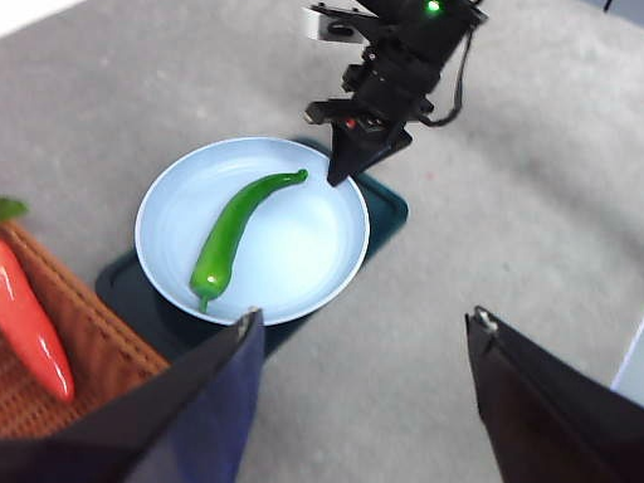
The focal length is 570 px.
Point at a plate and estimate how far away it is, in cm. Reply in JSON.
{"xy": [303, 242], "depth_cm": 54.4}
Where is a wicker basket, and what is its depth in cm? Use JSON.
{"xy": [1, 403], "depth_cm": 41.9}
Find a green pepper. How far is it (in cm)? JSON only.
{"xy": [211, 274], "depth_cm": 47.4}
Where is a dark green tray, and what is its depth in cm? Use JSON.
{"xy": [172, 331], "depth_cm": 47.5}
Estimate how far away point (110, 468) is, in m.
0.067
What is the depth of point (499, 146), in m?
0.664
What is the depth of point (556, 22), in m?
0.845
